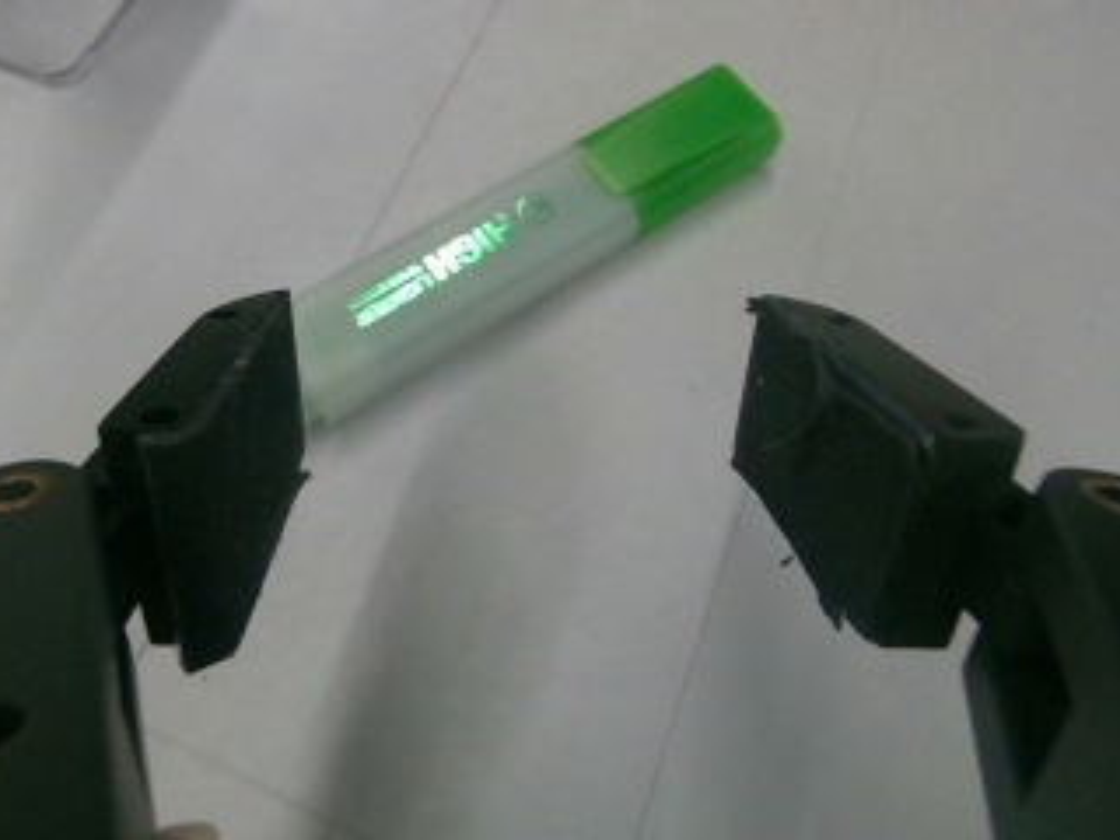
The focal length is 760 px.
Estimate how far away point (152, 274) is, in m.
0.165
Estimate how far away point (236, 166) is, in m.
0.174
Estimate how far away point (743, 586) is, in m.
0.140
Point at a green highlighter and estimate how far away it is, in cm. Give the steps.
Location: (537, 246)
Edge pixels: (497, 187), (552, 288)
Span in pixels = √((552 − 497)² + (288 − 187)²) = 115 px
Actual span ≈ 2.4 cm
Distance from the camera = focal length × actual span / span in pixels = 760 × 2.4 / 115 = 15.9 cm
